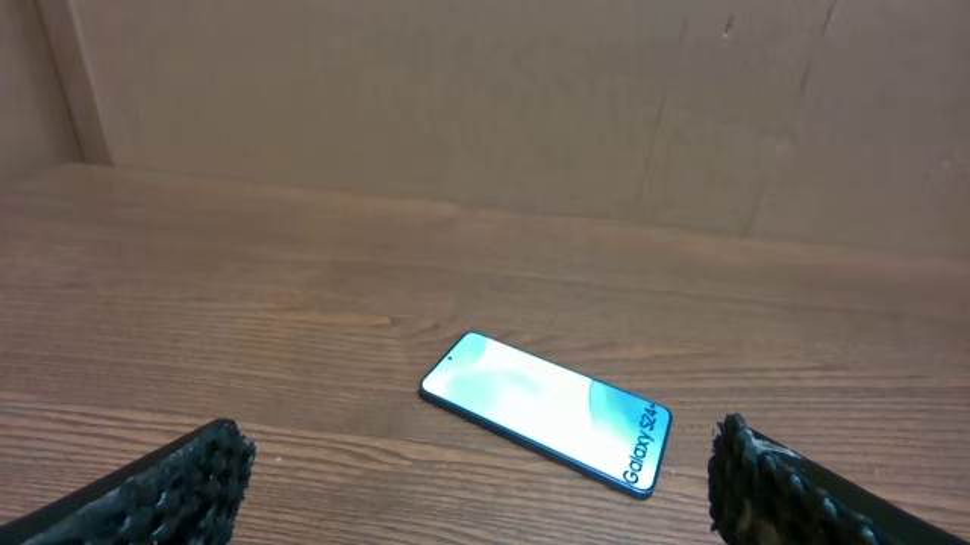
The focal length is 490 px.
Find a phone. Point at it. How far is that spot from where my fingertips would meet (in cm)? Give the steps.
Where the fingertips would meet: pixel (481, 447), depth ≈ 9.5 cm
Phone: pixel (597, 429), depth ≈ 31.1 cm
Ahead = object depth - fingertip depth = 31.1 - 9.5 = 21.6 cm
Right of the fingertips ≈ 7.2 cm
Down from the fingertips ≈ 6.5 cm
Total distance = √(ahead² + right² + down²) = √(21.6² + 7.2² + 6.5²) = 23.7 cm
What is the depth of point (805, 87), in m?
0.536
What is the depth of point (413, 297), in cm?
43.4
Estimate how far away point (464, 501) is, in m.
0.270
